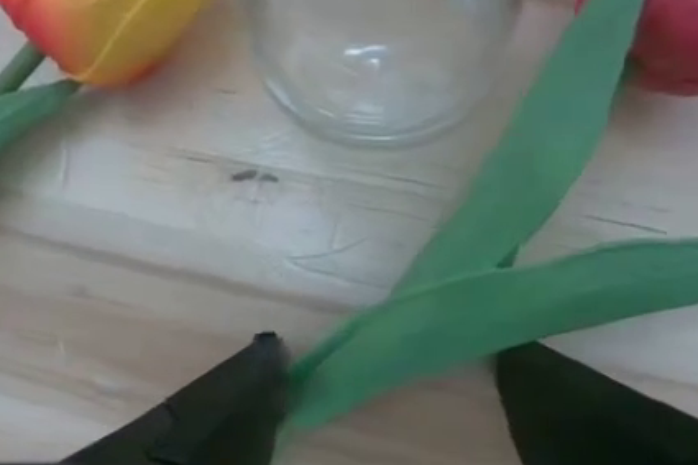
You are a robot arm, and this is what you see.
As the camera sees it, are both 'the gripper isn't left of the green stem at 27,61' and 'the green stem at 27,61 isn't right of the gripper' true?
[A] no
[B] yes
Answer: B
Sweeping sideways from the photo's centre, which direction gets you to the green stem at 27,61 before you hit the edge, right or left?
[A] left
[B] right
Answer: A
